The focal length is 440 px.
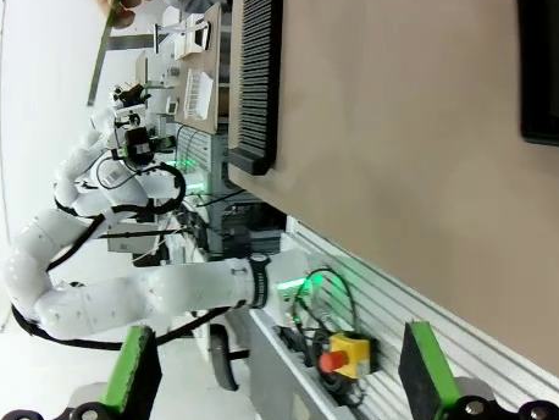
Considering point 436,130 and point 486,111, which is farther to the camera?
point 436,130

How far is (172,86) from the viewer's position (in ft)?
9.010

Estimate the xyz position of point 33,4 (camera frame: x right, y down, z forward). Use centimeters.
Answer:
(-264.4, -222.9, 385.4)

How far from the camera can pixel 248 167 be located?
2.829ft

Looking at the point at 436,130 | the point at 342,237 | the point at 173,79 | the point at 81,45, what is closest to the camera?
the point at 436,130

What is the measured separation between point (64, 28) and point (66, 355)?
3490 mm

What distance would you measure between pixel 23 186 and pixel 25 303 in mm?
4465

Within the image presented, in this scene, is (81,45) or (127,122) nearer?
(127,122)

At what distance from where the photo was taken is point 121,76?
458.0 centimetres

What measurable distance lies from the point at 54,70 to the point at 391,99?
15.746 feet

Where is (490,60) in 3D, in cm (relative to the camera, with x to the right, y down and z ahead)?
(19.4, -13.7, 35.6)

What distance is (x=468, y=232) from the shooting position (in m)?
0.404

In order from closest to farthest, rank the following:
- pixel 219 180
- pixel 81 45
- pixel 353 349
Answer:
pixel 353 349 → pixel 219 180 → pixel 81 45

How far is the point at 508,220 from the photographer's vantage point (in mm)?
355

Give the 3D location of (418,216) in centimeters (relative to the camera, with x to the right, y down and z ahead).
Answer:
(15.6, 0.8, 47.6)

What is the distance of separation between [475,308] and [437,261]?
0.232 ft

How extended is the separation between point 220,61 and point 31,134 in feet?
11.997

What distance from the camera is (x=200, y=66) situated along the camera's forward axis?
6.706 feet

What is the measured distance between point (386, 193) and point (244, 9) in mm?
615

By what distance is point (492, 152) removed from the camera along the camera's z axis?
1.201 ft

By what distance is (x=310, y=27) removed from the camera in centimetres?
68.2

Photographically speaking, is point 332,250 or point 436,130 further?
point 332,250

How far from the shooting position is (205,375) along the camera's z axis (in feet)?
12.320
